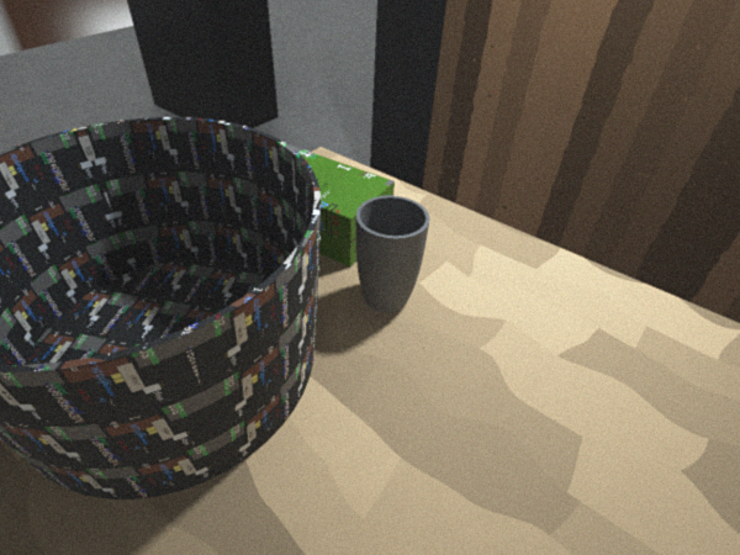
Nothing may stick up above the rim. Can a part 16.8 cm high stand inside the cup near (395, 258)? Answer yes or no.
No

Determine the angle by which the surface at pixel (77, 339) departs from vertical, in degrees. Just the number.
90

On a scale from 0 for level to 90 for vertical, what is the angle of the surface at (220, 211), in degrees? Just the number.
86

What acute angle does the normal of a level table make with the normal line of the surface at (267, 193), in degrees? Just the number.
87

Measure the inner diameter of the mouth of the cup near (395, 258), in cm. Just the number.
5.4

